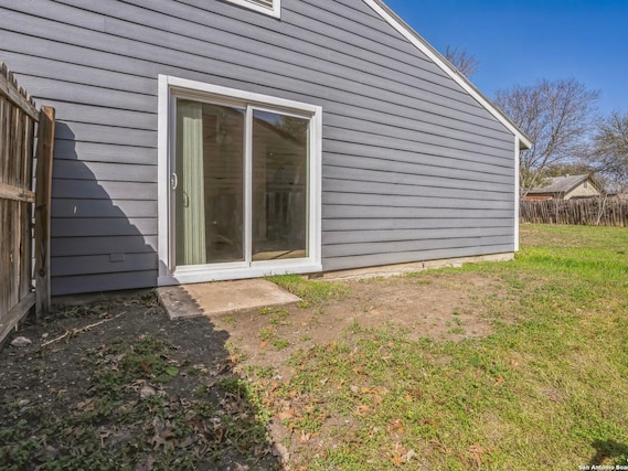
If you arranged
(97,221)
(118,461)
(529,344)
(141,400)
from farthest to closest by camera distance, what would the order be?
(97,221) → (529,344) → (141,400) → (118,461)

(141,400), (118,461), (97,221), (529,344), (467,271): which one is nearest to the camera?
(118,461)

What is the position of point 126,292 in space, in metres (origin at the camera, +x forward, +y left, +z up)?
(3.30, 1.72, -0.53)

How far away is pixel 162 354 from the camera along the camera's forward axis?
219 centimetres

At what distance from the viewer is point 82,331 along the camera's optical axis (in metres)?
2.52

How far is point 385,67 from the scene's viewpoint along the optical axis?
195 inches

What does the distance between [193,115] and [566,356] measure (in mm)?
3773

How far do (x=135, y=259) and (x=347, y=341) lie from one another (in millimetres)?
2102

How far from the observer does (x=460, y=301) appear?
368 cm

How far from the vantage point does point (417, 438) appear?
5.29 ft

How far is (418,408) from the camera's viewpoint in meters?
1.80

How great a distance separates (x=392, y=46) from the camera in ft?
16.5

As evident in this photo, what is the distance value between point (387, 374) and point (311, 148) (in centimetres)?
299

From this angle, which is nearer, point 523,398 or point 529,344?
point 523,398

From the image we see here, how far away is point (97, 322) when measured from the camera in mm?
2705

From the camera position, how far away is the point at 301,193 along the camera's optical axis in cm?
437

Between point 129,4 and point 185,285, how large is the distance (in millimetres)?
2615

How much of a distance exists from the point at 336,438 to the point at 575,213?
19.2 m

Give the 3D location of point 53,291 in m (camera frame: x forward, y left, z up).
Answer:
(2.98, 2.15, -0.46)

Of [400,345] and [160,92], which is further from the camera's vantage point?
[160,92]

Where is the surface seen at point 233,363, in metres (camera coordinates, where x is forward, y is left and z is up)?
(2.15, 0.48, -0.77)

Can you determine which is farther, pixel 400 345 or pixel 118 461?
pixel 400 345

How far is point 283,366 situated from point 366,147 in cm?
346
